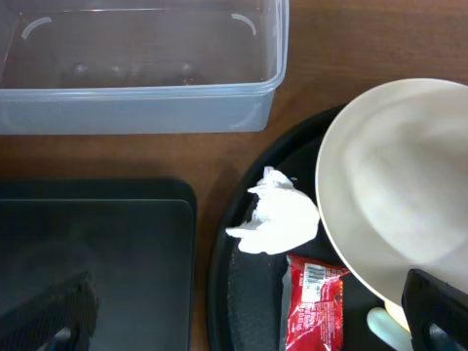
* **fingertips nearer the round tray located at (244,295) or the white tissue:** The white tissue.
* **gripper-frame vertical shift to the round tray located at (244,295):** 6 in down.
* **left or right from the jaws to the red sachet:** Right.
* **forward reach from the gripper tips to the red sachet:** 5 in.
